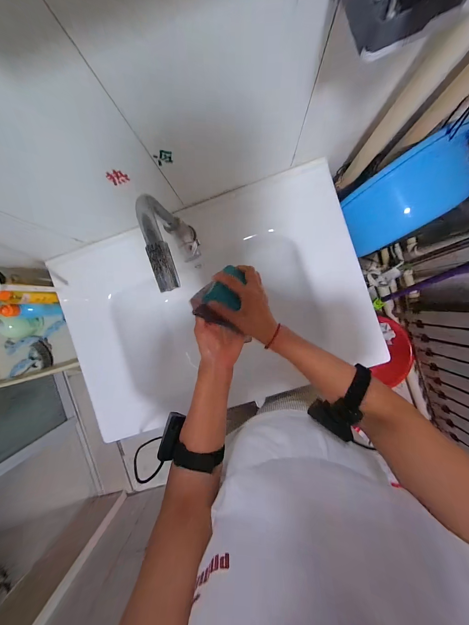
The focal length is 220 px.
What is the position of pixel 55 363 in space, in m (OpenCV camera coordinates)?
(-0.526, 0.151, 0.639)

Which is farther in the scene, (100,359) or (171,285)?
(100,359)

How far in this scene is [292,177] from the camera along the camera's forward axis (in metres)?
0.512

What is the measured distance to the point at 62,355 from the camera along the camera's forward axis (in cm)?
65.2

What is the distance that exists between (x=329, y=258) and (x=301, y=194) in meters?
0.166

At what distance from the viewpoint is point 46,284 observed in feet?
1.850

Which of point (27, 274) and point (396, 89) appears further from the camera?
point (27, 274)

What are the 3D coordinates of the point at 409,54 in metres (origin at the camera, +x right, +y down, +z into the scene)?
(0.240, -0.355, 0.299)

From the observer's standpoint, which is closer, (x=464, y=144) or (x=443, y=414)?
(x=464, y=144)

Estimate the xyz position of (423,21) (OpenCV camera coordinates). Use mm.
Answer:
(152, -235, 175)

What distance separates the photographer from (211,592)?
185mm

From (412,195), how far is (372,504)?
24.55 inches

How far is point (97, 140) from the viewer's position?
14.84 inches

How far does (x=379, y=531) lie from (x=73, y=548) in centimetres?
173.7

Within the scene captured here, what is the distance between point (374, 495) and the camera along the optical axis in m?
0.221

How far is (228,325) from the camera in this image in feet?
1.170

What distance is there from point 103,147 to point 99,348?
42.2 cm

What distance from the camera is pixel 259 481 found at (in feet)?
0.886

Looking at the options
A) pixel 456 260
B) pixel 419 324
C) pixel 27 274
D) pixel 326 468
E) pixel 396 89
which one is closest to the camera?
pixel 326 468

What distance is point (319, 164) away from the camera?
1.580ft

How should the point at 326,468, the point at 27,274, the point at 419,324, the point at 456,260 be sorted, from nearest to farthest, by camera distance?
the point at 326,468, the point at 27,274, the point at 456,260, the point at 419,324

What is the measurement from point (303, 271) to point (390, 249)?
0.823 metres

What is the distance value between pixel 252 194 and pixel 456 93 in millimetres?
385
